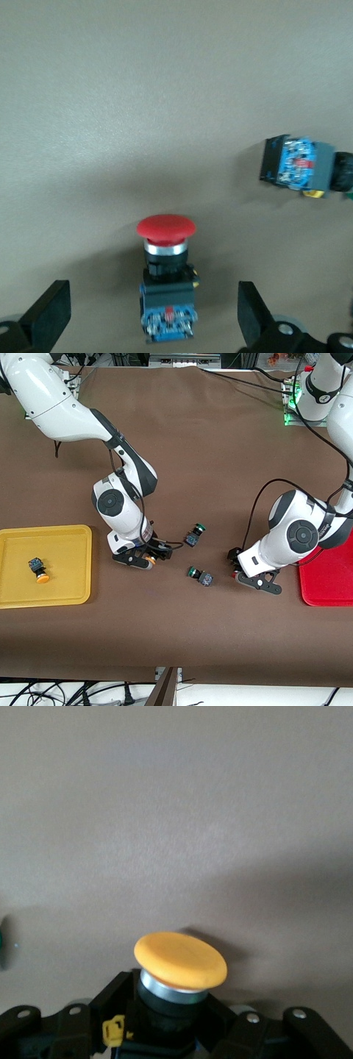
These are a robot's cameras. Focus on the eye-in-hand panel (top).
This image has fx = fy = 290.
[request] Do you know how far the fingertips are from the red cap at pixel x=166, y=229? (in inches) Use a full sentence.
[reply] The red cap at pixel x=166, y=229 sits 1.4 in from the gripper's fingertips.
